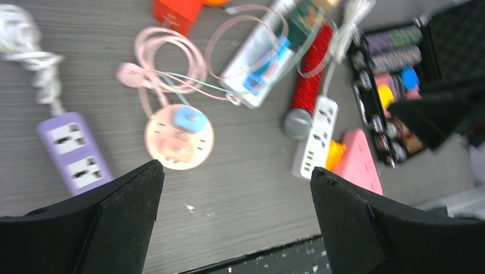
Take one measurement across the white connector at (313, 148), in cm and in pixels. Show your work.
Physical size ~ 16.2 cm
Edges: (305, 178), (327, 97)
Size in the image = sqrt((327 - 305)**2 + (178 - 97)**2) = 84 px
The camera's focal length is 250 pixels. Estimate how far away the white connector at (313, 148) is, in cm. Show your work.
Distance = focal length * physical size / size in the image = 250 * 16.2 / 84 = 48.2 cm
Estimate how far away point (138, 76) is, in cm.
35.5
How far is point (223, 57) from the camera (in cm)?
43.8
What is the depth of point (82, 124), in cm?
32.9
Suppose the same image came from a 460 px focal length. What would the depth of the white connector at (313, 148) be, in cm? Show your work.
Distance = focal length * physical size / size in the image = 460 * 16.2 / 84 = 88.7 cm
